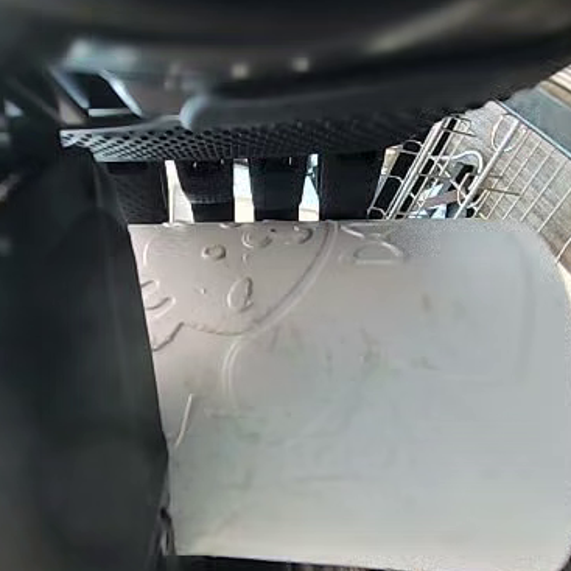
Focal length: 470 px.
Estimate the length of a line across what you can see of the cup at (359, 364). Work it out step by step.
True size ≈ 6.1 cm
Endpoints: (359, 225), (361, 567)
Size in the image = √((361 - 359)² + (567 - 225)²) = 342 px
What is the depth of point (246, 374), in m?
0.074
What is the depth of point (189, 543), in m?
0.074
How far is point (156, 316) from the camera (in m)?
0.080
